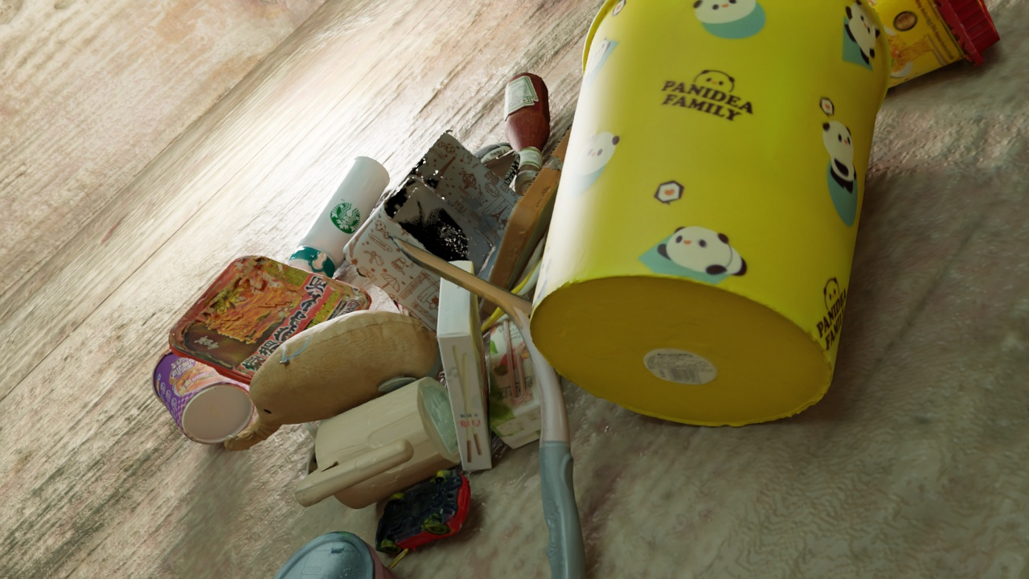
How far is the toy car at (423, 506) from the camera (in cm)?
59.3
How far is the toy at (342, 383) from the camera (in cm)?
68.1
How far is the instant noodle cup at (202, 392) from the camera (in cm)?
88.5
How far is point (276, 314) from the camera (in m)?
0.809
